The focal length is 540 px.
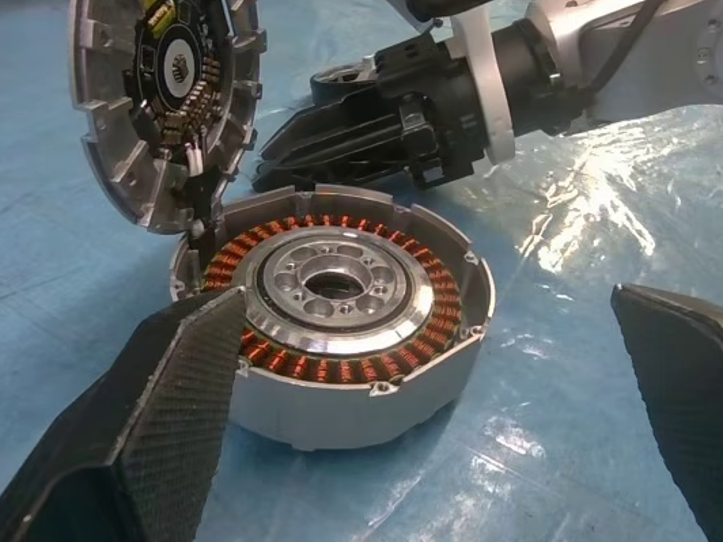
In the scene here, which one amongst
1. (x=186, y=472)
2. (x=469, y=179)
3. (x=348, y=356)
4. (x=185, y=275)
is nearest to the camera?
(x=186, y=472)

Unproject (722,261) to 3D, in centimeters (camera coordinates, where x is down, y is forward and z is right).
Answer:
(-0.4, 24.5, 17.1)

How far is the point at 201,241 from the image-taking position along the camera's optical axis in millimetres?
162

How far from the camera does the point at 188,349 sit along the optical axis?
77 millimetres

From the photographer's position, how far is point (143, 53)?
12.6 centimetres

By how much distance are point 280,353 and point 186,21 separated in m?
0.092

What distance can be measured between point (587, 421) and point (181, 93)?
15.8 centimetres

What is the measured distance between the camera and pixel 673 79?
7.92 inches

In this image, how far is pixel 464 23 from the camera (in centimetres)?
19.7

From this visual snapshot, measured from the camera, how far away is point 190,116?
151 mm

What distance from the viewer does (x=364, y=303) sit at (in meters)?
0.152

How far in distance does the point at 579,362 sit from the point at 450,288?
64 mm

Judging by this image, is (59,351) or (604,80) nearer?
(59,351)

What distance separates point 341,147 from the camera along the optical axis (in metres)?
0.228

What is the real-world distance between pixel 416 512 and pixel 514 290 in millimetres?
104

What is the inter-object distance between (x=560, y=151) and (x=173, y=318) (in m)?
0.285

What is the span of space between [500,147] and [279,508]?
0.513 feet

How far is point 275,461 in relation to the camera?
0.473 ft

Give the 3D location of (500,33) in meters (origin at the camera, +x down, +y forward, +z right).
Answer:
(-0.097, 0.213, 0.057)

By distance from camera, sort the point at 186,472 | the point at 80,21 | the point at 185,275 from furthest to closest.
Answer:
1. the point at 185,275
2. the point at 80,21
3. the point at 186,472

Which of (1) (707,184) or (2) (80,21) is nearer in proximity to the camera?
(2) (80,21)

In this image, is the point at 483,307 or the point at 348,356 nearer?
the point at 348,356

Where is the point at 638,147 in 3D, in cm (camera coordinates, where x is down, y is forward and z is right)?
(-7.8, 32.9, 17.6)
